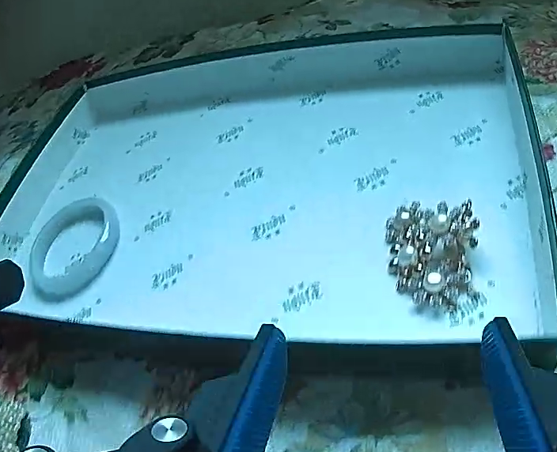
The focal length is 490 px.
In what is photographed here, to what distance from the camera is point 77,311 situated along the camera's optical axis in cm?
25.4

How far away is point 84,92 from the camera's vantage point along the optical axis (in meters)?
0.374

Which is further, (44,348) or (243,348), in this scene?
(44,348)

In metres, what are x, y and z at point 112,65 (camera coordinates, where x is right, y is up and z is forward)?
(-0.199, 0.181, 0.519)

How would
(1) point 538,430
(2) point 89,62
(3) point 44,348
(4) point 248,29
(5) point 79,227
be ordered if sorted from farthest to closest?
(2) point 89,62
(4) point 248,29
(5) point 79,227
(3) point 44,348
(1) point 538,430

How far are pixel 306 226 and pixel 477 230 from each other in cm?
8.4

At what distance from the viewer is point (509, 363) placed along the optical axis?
0.090 meters

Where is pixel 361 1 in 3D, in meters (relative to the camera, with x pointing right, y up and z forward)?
(0.068, 0.204, 0.404)

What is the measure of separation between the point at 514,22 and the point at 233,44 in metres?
0.249

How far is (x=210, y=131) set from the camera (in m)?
0.323

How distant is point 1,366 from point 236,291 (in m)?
0.161

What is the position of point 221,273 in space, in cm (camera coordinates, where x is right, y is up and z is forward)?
(-2.8, -2.3, 23.9)

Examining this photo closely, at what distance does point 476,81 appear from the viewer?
0.277m

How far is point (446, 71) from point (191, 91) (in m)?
0.185

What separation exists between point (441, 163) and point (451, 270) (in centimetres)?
7.2

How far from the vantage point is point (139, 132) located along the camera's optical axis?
1.162 feet

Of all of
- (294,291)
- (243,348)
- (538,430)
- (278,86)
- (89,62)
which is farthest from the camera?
(89,62)

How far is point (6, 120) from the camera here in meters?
0.522

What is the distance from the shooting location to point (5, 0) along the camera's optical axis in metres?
0.573

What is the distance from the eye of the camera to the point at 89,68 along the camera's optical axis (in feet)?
1.765

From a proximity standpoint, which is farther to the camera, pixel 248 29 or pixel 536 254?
pixel 248 29

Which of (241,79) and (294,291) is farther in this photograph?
(241,79)

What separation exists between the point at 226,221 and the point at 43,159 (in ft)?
0.580
